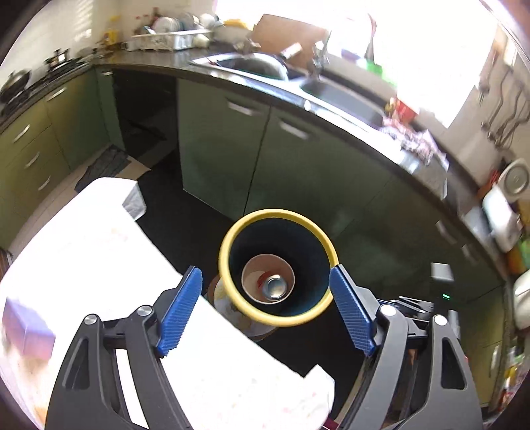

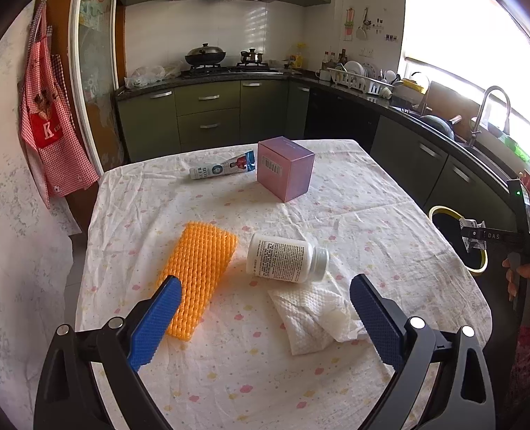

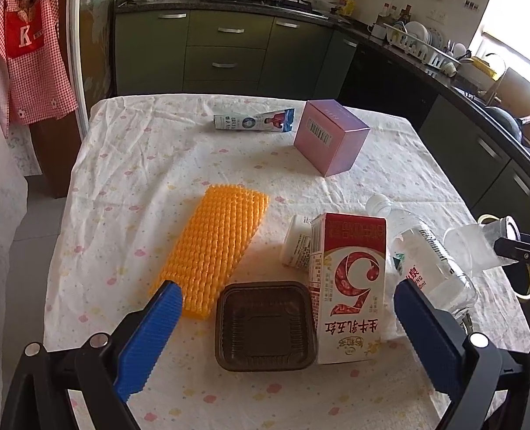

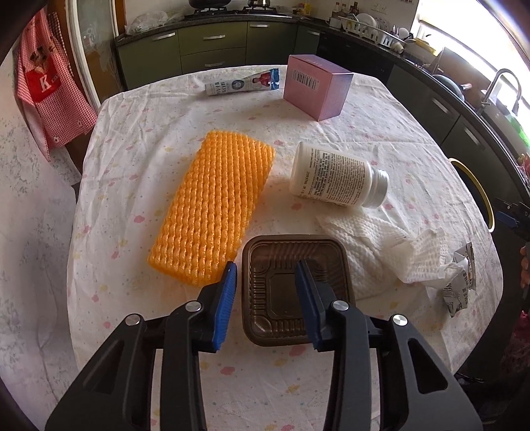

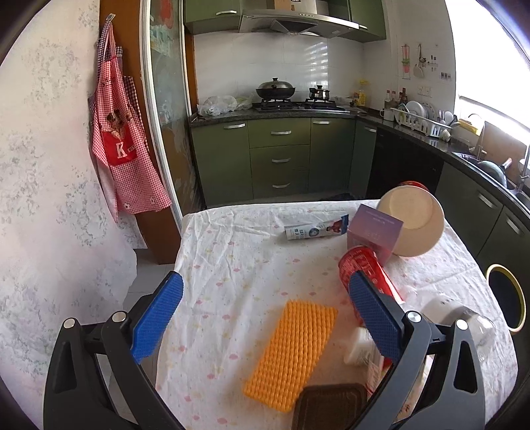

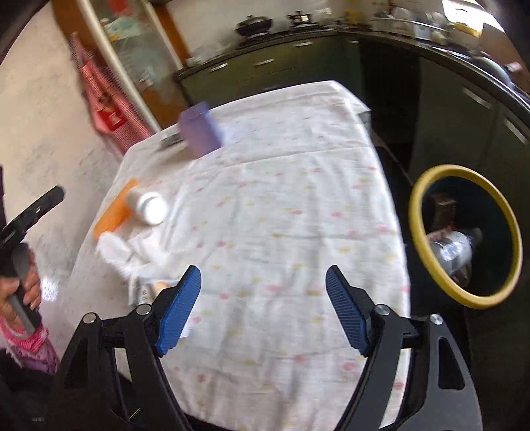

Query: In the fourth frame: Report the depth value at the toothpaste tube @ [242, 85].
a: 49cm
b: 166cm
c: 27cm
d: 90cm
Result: c: 27cm
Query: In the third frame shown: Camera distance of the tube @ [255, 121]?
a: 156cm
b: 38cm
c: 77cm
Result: b: 38cm
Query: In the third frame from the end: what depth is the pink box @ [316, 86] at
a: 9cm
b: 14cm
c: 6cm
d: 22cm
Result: d: 22cm
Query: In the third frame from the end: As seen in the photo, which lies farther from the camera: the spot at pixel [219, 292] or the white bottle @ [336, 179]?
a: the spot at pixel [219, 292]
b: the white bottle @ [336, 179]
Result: b: the white bottle @ [336, 179]
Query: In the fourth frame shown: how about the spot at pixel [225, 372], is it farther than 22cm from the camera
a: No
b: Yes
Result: a: No
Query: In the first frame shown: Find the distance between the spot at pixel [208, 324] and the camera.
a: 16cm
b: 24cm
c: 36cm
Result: b: 24cm
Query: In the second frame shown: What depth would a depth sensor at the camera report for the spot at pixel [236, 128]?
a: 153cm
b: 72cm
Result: a: 153cm
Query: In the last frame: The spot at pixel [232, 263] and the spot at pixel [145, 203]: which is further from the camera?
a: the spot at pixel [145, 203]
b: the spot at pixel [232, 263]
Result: a: the spot at pixel [145, 203]
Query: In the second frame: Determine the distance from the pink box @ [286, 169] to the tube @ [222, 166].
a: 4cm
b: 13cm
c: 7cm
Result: b: 13cm
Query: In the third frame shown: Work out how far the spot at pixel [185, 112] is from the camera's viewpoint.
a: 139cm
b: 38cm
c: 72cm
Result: b: 38cm
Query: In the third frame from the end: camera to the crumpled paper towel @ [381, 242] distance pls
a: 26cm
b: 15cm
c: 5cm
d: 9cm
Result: b: 15cm
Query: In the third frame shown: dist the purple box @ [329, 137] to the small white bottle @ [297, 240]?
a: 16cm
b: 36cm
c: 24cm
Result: a: 16cm
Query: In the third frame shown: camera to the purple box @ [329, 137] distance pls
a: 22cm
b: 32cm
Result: b: 32cm
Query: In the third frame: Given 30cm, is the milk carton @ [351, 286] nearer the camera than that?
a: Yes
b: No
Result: a: Yes
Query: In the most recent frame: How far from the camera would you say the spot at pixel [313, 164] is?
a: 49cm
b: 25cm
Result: b: 25cm
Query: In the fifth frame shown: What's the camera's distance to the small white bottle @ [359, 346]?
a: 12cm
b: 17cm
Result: b: 17cm
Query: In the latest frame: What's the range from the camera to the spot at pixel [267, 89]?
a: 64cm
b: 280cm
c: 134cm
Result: c: 134cm
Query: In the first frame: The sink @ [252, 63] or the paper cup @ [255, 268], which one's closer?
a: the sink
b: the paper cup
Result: b: the paper cup
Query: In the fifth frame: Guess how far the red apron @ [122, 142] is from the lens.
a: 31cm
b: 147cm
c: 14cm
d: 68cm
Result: d: 68cm
